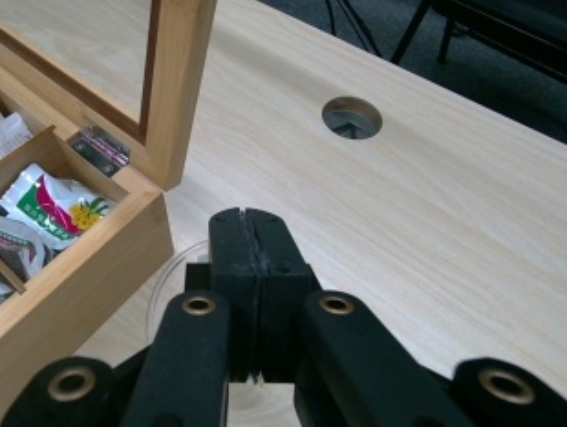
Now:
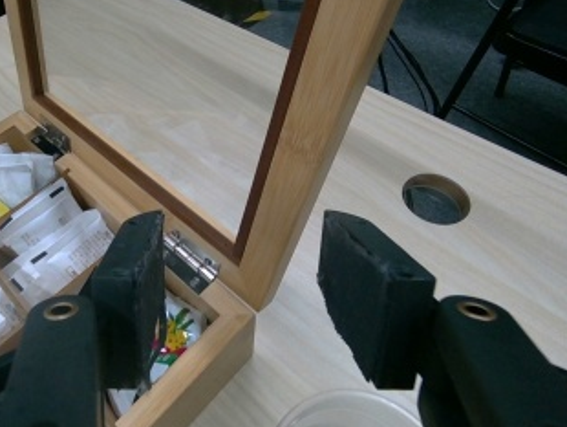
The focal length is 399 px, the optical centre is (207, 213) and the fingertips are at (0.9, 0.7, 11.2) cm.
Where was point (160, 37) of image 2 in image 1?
out of view
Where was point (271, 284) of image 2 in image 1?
[175, 162]
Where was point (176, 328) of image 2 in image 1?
[90, 213]
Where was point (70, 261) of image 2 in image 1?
out of view
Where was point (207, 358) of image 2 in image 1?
[114, 228]
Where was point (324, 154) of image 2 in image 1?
[199, 3]
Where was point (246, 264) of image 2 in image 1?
[150, 141]
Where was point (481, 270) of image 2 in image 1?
[387, 176]
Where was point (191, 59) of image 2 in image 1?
out of view
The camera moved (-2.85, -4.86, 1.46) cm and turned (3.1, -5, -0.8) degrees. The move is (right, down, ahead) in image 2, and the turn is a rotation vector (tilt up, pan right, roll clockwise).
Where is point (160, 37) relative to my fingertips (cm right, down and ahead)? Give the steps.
Match in image 1: out of view, so can't triangulate
Depth by eye ≈ 17.8 cm
Right of the camera = (x - centre x) * depth / focal length = (160 - 207) * 17.8 / 399 = -2.1 cm
Down from the camera = (y - centre y) * depth / focal length = (37 - 213) * 17.8 / 399 = -7.9 cm
From the fingertips = (right, down, depth) - fingertips = (-2.1, -7.9, 17.8) - (0.9, 0.7, 11.2) = (-3.0, -8.6, 6.6) cm
Would closing now pinch that exact spot? no
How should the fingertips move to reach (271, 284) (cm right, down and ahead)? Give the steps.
Match in image 1: (175, 162)
Lens distortion: small
Without the rotation = (175, 162) rotated by (-3.1, 5, 0.8) degrees = (211, 184)
Shift in y = 184 - 284 = -100 px
Pixels from centre = 184 - 213 = -29 px
Depth = (focal length * move down - pixels from centre * move ahead) / shift = (399 * (-4.86) - (-29) * 1.46) / (-100) = (-1939.14 - (-42.34)) / (-100) = -1896.8 / (-100) = 19.0 cm
Right of the camera = (x - centre x) * depth / focal length = (271 - 207) * 19.0 / 399 = 3.0 cm
Down from the camera = (y - centre y) * depth / focal length = (284 - 213) * 19.0 / 399 = 3.4 cm
From the fingertips = (right, down, depth) - fingertips = (3.0, 3.4, 19.0) - (0.9, 0.7, 11.2) = (2.1, 2.7, 7.8) cm
Would closing now pinch that exact spot? no
